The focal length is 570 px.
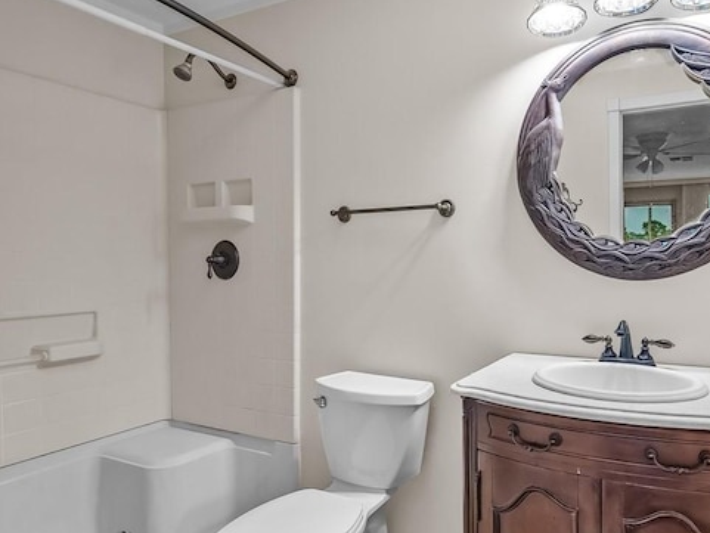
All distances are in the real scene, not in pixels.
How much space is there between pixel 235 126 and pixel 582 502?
6.63 feet

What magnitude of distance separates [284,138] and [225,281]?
71cm

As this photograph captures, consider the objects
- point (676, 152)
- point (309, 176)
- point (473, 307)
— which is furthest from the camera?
point (309, 176)

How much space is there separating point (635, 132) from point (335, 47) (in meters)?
1.20

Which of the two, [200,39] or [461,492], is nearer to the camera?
[461,492]

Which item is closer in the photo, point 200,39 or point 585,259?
point 585,259

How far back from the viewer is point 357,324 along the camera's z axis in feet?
7.46

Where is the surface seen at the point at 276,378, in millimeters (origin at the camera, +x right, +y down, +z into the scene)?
(-338, 484, 2458)

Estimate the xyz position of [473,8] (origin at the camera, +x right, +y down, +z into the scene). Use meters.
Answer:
(0.42, -0.92, 2.01)

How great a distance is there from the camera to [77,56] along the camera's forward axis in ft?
7.95

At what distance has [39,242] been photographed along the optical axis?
2.27 meters

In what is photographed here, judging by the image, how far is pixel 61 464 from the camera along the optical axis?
2262 mm

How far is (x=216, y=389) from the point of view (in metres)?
2.63

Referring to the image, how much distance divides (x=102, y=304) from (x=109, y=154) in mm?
677

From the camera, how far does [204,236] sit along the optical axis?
2669 mm

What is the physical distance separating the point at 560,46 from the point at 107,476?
2.38 meters

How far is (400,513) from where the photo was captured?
2172 millimetres

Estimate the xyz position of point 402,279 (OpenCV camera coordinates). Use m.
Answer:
(0.18, 0.05, 2.16)

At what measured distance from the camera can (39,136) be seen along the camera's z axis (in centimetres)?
228

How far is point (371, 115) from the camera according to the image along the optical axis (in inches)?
87.6

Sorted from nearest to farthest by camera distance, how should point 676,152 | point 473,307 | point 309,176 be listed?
point 676,152
point 473,307
point 309,176

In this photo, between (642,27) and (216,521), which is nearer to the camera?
(642,27)

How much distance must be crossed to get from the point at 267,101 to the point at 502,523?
1860 mm
